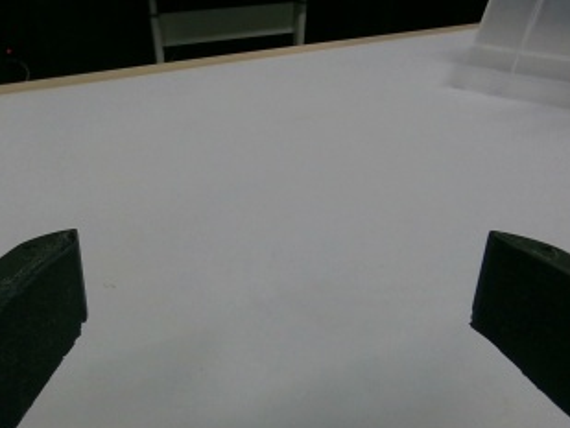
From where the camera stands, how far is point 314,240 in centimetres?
22.2

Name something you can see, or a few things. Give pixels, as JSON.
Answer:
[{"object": "clear plastic stand", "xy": [543, 50]}]

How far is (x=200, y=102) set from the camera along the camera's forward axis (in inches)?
14.30

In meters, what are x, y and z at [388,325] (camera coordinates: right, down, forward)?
(0.045, 0.049, 0.181)

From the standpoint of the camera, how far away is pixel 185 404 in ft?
0.486

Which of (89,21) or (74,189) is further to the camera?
(89,21)

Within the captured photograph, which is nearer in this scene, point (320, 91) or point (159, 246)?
point (159, 246)

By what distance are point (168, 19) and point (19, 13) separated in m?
0.395

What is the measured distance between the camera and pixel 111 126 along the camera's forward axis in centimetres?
32.5

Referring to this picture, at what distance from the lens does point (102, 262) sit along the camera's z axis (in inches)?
8.00

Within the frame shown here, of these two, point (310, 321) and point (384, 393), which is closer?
point (384, 393)

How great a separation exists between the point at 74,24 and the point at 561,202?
1.238 metres

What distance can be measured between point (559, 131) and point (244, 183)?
249mm

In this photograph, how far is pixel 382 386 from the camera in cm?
15.9

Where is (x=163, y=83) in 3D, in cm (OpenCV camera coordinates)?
(-12.4, -13.2, 39.7)

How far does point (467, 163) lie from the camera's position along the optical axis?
0.289 metres

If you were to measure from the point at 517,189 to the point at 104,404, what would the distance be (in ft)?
0.855

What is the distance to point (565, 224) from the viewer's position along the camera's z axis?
0.789 feet
